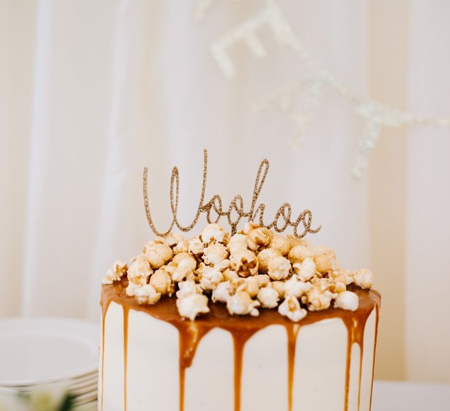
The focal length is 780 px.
Input: the single popcorn kernel near 192,306 how wide
Answer in a sentence.
Output: The estimated width of the single popcorn kernel near 192,306 is 0.7 inches.
Input: Sanity check: how long is the white frosted cake near 237,325 really? Answer in a sentence.
Output: The estimated length of the white frosted cake near 237,325 is 6.2 inches.
Input: Work out whether the gold cake topper near 232,206 or the white frosted cake near 237,325 is the more distant one. Answer in a sentence.
Output: Seen from the camera, of the gold cake topper near 232,206 and the white frosted cake near 237,325 the further one is the gold cake topper.
Input: From where this photo was taken, how far away is the single popcorn kernel near 192,306? Answer in a sentence.
Output: The camera depth at the single popcorn kernel near 192,306 is 17.2 inches.
